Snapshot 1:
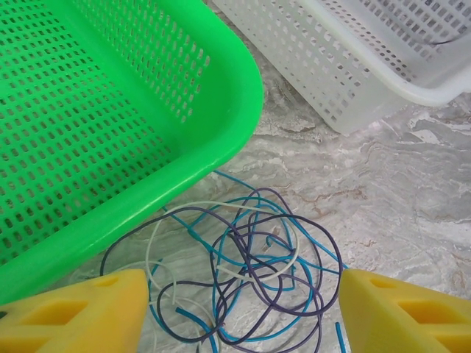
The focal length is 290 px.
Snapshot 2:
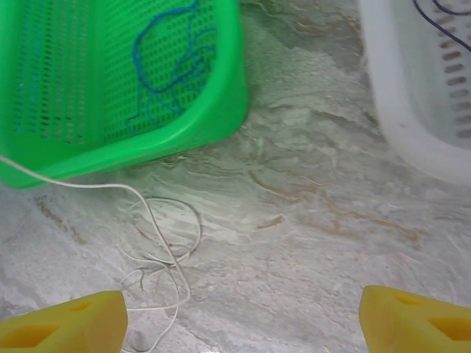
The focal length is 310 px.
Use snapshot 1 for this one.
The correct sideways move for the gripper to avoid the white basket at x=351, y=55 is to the left.
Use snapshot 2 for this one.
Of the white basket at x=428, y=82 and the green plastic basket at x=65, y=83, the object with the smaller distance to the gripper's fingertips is the white basket.
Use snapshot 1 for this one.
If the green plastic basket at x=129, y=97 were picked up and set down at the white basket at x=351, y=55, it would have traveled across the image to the right.
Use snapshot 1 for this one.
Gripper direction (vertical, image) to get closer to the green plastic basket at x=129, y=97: up.
